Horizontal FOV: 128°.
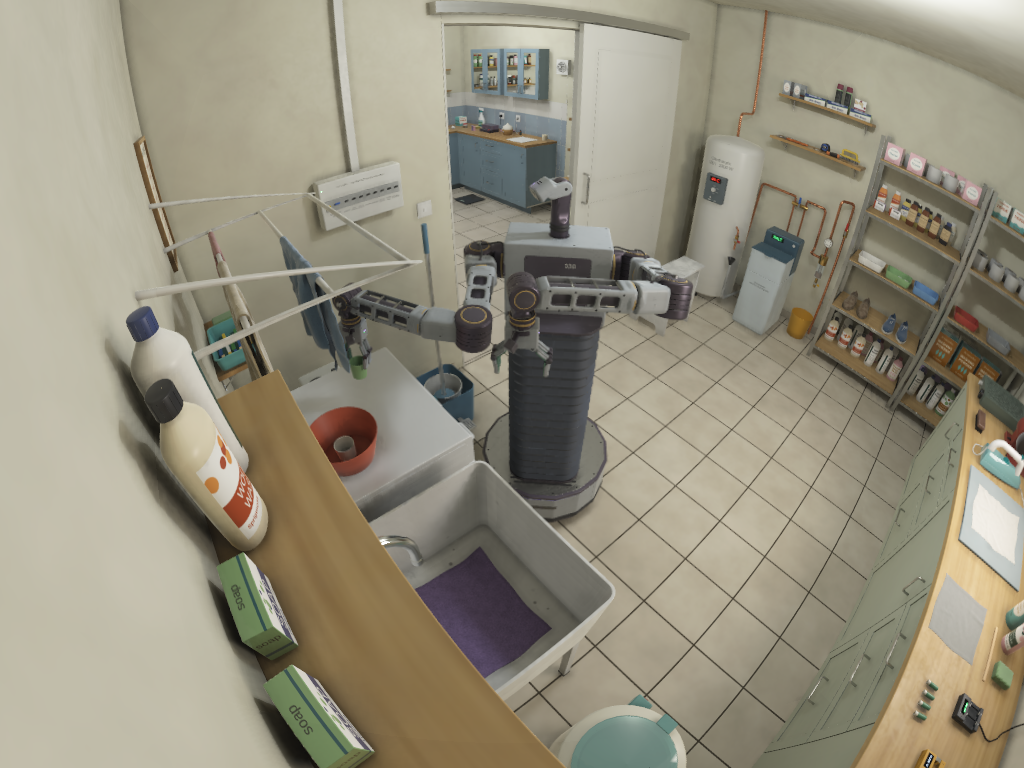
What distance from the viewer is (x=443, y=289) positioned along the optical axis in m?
2.532

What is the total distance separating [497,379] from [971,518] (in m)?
2.635

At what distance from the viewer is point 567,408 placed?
167.2cm

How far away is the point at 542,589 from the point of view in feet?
4.326

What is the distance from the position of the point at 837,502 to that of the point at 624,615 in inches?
57.32

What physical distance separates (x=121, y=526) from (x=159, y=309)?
0.702 metres

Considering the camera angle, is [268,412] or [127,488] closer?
[127,488]

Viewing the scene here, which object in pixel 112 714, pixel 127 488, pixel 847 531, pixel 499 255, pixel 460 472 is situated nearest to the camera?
pixel 112 714

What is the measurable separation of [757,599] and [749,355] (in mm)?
1915

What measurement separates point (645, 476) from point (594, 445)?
404 mm

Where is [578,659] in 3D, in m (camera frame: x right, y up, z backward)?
(0.269, -1.116, -1.609)

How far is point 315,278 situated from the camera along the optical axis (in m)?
0.830

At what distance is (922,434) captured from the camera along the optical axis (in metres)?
2.427

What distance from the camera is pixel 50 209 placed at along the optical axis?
24.2 cm

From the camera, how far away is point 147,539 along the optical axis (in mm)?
259

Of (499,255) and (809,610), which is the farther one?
(809,610)

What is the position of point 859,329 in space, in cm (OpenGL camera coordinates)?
(272.9, 42.8, -285.3)

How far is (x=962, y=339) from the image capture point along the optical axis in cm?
212.2

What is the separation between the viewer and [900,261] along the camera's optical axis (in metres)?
2.436

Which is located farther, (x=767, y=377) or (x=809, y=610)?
(x=767, y=377)

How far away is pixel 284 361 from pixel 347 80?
135.7 cm

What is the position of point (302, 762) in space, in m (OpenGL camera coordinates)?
(-0.174, -0.315, -0.259)

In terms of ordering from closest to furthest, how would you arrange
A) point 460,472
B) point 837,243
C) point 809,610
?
point 460,472
point 809,610
point 837,243
